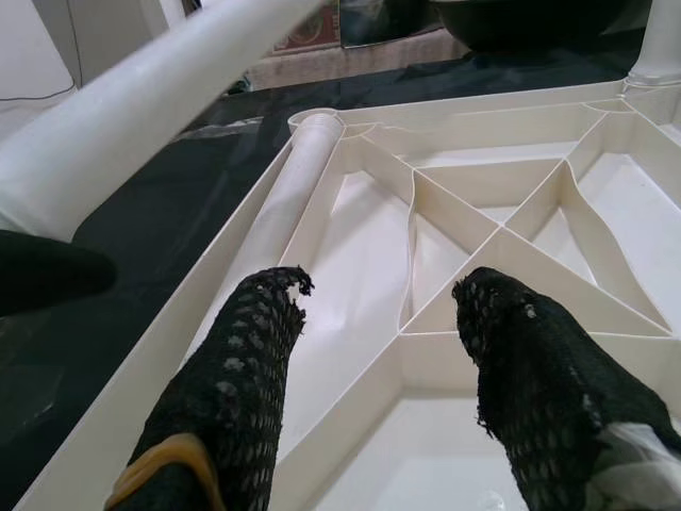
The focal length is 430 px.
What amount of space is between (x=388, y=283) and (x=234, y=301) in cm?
15.1

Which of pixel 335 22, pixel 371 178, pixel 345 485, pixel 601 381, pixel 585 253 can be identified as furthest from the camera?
pixel 335 22

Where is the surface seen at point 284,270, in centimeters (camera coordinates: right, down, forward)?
(-1.3, 0.5, 10.0)

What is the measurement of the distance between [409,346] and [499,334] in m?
0.092

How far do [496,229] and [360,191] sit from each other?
0.121 meters

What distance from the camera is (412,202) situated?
281 millimetres

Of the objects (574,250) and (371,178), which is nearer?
(574,250)

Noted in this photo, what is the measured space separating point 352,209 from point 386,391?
6.14 inches

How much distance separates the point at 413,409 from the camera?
0.164 metres

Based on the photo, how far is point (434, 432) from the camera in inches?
6.11

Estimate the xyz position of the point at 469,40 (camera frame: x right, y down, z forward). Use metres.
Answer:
(0.213, -0.349, 0.716)

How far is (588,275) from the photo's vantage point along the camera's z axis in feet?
0.692

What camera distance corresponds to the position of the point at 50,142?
0.138m

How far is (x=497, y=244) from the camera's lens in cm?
21.9

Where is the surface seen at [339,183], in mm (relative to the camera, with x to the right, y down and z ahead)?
(-1, -51, 329)

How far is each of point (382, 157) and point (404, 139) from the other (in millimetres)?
55

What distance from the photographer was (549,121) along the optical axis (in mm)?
337

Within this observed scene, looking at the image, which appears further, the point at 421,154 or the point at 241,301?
the point at 421,154

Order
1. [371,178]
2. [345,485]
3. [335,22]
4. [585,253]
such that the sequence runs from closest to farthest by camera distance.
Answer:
1. [345,485]
2. [585,253]
3. [371,178]
4. [335,22]

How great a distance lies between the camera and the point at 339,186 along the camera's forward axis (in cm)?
32.8

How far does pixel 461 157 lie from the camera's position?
0.337m

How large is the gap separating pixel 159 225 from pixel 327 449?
264 mm

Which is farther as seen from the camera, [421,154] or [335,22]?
[335,22]
